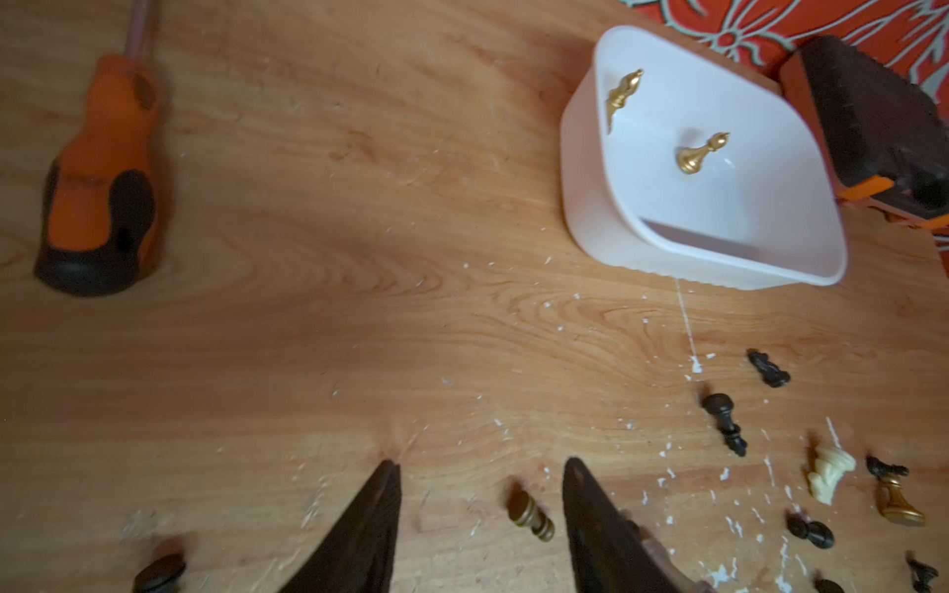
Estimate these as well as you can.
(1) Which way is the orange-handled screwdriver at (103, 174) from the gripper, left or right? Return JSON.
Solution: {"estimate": "left"}
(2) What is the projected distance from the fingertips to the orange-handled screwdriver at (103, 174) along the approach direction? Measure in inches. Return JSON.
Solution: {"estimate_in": 3.2}
